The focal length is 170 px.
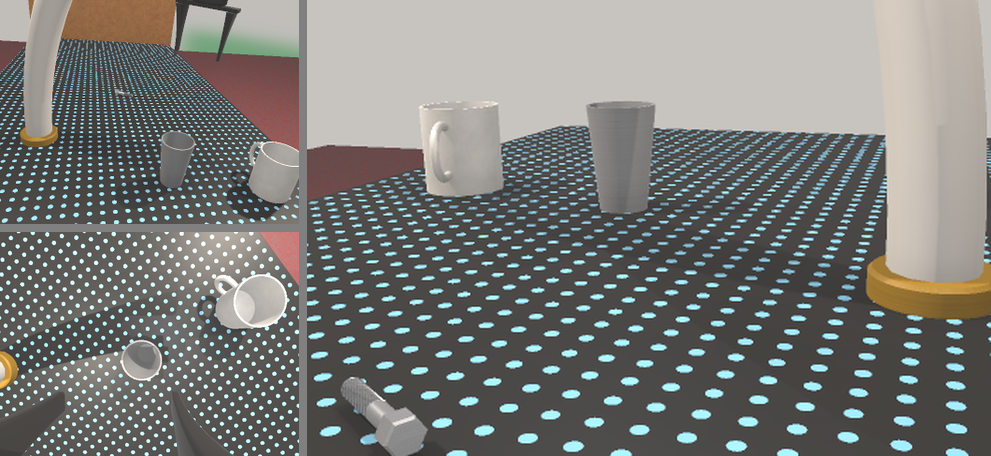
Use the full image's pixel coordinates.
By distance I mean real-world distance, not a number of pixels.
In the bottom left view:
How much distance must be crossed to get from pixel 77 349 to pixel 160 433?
0.284 meters

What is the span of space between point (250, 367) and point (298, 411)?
154 millimetres

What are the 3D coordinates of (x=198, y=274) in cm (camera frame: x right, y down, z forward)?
(11.1, -15.8, 38.2)

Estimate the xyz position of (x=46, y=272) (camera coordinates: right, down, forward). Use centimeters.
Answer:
(-23.8, -16.7, 40.7)

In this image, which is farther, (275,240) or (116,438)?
(275,240)

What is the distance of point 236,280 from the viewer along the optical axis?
0.376 m

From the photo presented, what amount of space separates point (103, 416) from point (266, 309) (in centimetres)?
43.3

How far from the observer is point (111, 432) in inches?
16.59

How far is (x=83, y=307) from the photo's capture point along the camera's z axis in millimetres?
406

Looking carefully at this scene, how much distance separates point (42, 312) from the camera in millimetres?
414

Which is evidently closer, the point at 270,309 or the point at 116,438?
the point at 270,309

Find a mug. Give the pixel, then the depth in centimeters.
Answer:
[250, 302], 37.3 centimeters

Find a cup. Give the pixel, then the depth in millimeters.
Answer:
(141, 360), 400 millimeters

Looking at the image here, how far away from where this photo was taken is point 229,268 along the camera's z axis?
37.6cm

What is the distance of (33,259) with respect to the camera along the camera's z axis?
407 millimetres

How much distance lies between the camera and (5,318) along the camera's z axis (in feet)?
1.382

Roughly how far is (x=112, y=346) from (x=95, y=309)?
95 mm

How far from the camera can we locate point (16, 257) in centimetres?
41.0
